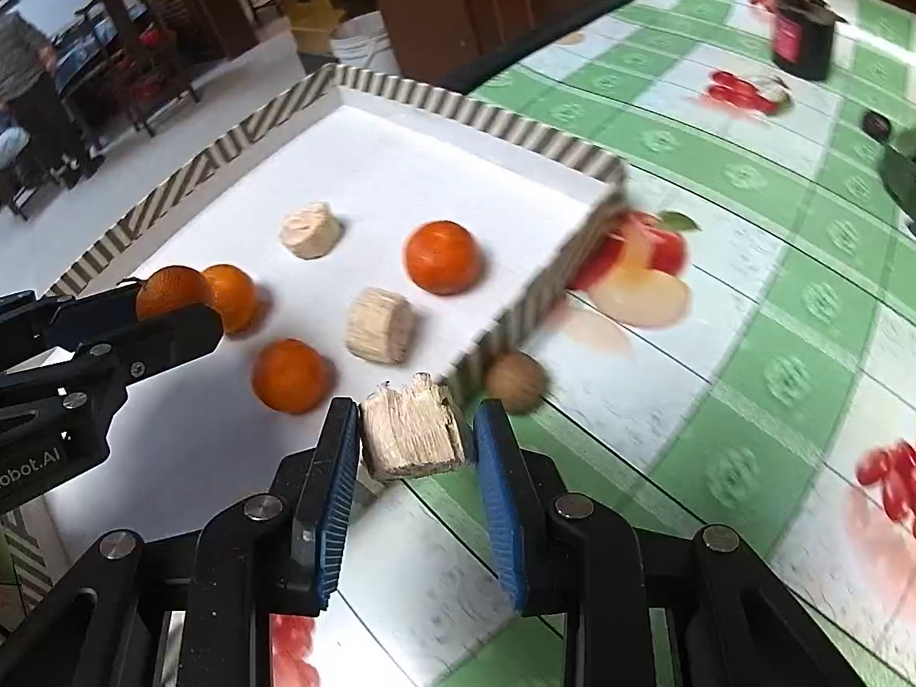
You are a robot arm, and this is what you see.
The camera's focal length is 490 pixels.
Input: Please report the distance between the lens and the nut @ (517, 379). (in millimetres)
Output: About 173 mm from the camera.
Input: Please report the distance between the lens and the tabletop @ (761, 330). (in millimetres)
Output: About 168 mm from the camera.
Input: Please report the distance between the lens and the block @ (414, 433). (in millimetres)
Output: About 111 mm from the camera.
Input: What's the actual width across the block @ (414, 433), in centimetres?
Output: Maybe 2.5 cm.
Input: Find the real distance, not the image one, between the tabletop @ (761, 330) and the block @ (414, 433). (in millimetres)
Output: About 161 mm, straight-line.
